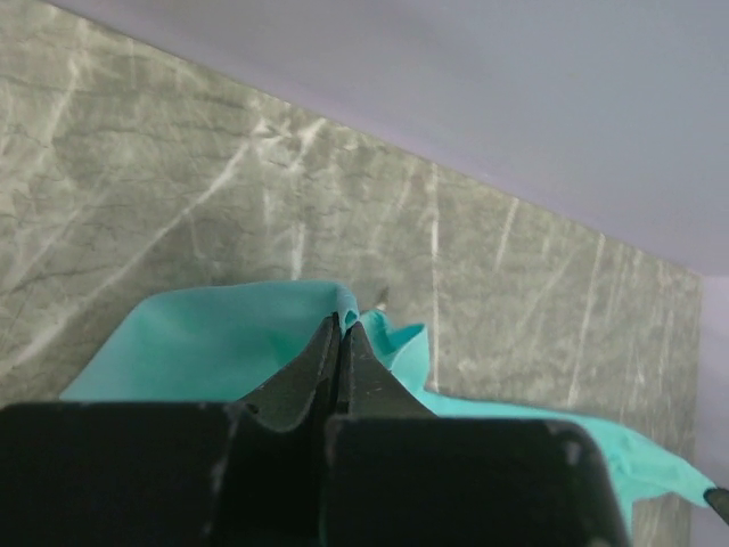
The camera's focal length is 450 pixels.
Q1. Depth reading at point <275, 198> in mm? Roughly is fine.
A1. 214

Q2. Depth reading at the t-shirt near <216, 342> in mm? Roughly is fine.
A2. 198

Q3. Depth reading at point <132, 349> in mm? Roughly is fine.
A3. 177

